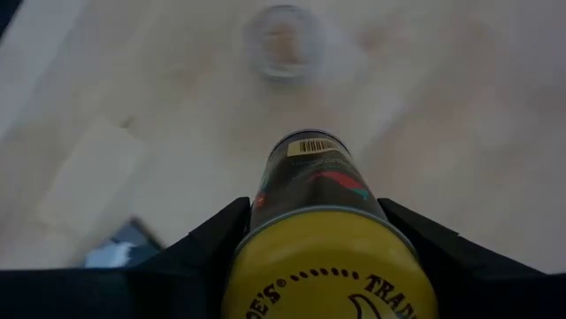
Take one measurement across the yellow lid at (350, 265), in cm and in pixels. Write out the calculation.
True size ≈ 4.0 cm
Edge pixels: (233, 265), (418, 265)
Apparent size = 418 − 233 = 185 px
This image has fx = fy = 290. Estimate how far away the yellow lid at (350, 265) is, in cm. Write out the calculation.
Distance = focal length × true size ÷ apparent size = 290 × 4.0 ÷ 185 = 6.3 cm
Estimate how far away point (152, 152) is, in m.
0.22
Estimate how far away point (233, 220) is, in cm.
8.3
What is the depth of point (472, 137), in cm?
22.2
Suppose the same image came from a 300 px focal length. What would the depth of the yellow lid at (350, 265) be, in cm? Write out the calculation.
Distance = focal length × true size ÷ apparent size = 300 × 4.0 ÷ 185 = 6.5 cm
